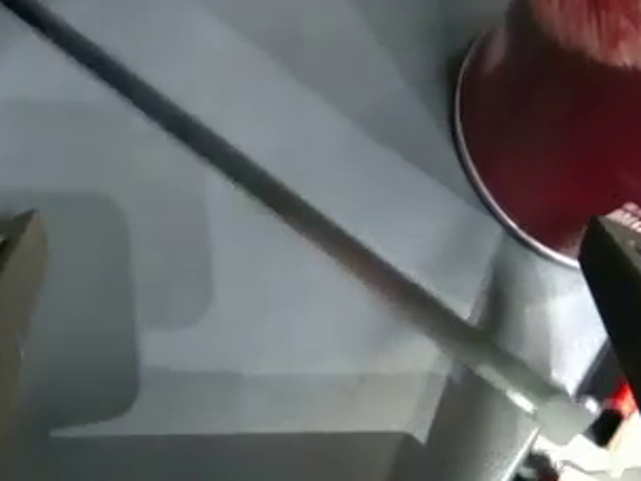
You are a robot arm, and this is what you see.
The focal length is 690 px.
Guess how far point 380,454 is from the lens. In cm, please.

roughly 13.5 centimetres

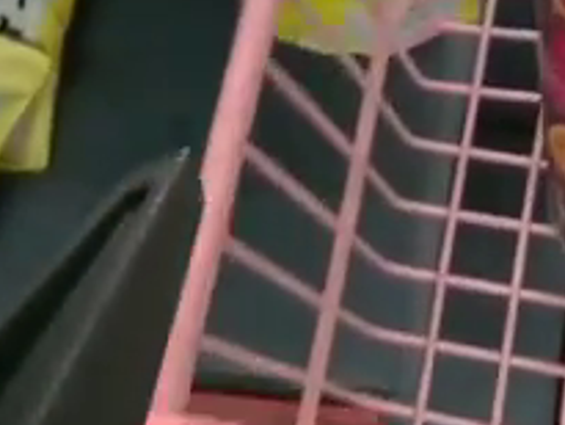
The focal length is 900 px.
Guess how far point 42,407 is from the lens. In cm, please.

roughly 8.2 centimetres

